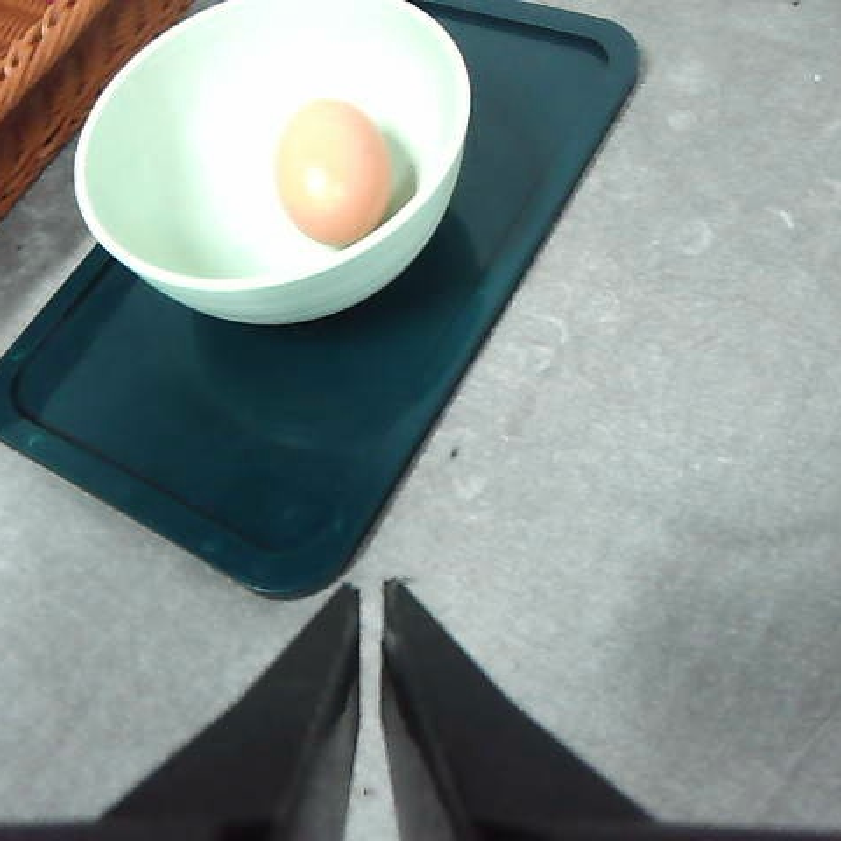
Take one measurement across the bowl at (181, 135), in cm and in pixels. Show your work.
Physical size ≈ 12.8 cm
Edges: (76, 162), (459, 162)
Size in pixels = 459 − 76 = 383 px
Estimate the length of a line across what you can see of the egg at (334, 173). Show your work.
Physical size ≈ 4.0 cm
Edges: (277, 173), (389, 173)
Size in pixels = 389 − 277 = 112 px
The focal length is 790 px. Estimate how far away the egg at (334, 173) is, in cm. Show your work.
Depth = focal length × physical size / size in pixels = 790 × 4.0 / 112 = 28.2 cm
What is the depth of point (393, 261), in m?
0.252
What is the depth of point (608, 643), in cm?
22.9
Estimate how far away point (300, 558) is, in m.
0.250
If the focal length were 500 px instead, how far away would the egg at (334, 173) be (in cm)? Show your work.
Depth = focal length × physical size / size in pixels = 500 × 4.0 / 112 = 17.9 cm
